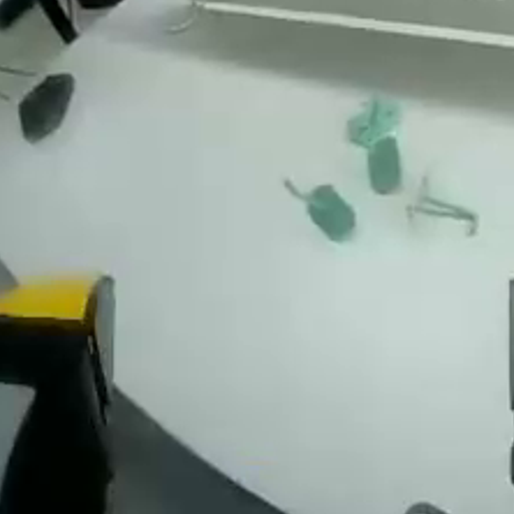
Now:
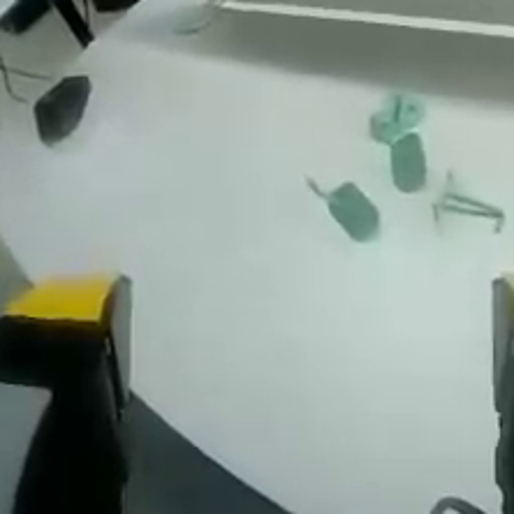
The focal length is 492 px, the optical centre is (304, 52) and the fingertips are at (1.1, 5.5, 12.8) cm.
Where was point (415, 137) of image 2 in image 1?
[392, 141]
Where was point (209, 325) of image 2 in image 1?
[189, 323]
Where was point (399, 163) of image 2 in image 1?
[375, 166]
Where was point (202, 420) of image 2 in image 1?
[184, 415]
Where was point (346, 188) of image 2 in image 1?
[323, 190]
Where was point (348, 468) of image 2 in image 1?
[328, 467]
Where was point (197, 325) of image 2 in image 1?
[178, 322]
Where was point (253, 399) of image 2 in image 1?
[233, 396]
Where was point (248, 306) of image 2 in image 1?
[227, 305]
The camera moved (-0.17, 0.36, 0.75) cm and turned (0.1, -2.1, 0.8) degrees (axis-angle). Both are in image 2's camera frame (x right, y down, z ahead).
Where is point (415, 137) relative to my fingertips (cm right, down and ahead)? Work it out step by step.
Match in image 1: (392, 141)
Lens distortion: small
Without the rotation = (392, 141) rotated by (-0.1, 2.1, -0.8) degrees = (412, 141)
Shift in y = 141 - 137 = 4 px, too small to triangulate
Depth by eye: about 33.7 cm
Right of the camera: about 7.8 cm
Down from the camera: about 6.1 cm
Offset = (right, down, depth) - fingertips = (7.8, 6.1, 33.7) - (1.1, 5.5, 12.8) = (6.7, 0.6, 20.9) cm
Would the fingertips close on that exact spot? no
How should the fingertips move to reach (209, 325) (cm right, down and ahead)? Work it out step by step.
Match in image 1: (189, 323)
Lens distortion: too large to triangulate
Depth by eye: about 27.3 cm
Right of the camera: about -6.0 cm
Down from the camera: about 17.4 cm
Offset = (right, down, depth) - fingertips = (-6.0, 17.4, 27.3) - (1.1, 5.5, 12.8) = (-7.1, 11.9, 14.5) cm
Would the fingertips close on that exact spot? no
